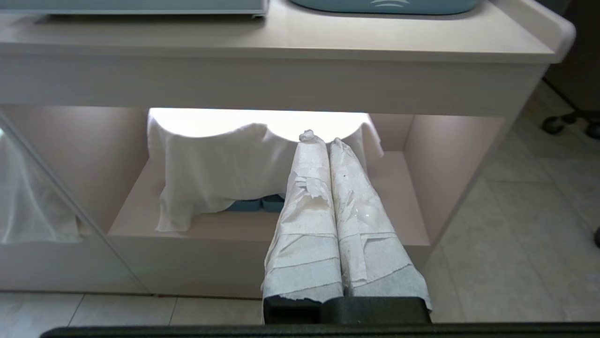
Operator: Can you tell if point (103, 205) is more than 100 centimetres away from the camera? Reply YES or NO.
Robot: NO
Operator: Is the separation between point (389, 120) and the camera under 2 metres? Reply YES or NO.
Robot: YES
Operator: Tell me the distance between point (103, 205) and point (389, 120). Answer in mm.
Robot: 810 millimetres
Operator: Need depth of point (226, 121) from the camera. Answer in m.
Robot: 0.681 metres
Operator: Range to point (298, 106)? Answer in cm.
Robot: 46.5 centimetres
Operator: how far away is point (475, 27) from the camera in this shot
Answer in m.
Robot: 0.448 metres
